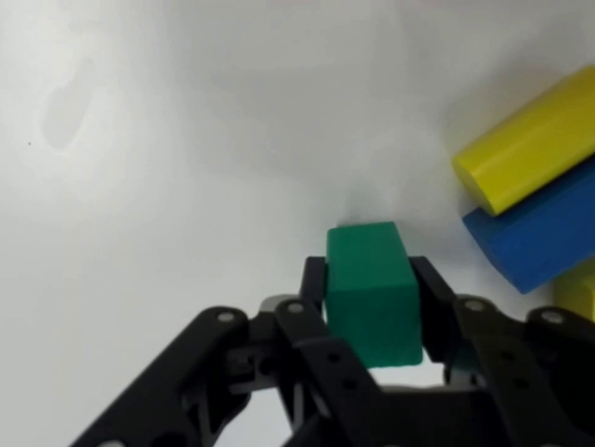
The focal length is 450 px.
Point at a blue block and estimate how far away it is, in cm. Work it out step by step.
Location: (572, 218)
Opposite edges: (548, 184), (589, 256)
Size in pixels = √((589 − 548)² + (256 − 184)²) = 83 px
Actual size ≈ 3.2 cm
Distance from the camera = focal length × actual size ÷ size in pixels = 450 × 3.2 ÷ 83 = 17.3 cm
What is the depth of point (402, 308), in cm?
14.5
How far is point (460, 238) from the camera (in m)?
0.21
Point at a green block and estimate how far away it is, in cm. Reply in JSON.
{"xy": [373, 322], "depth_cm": 14.6}
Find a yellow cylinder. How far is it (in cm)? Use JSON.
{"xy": [547, 140], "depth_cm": 16.5}
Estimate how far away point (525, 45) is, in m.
0.18
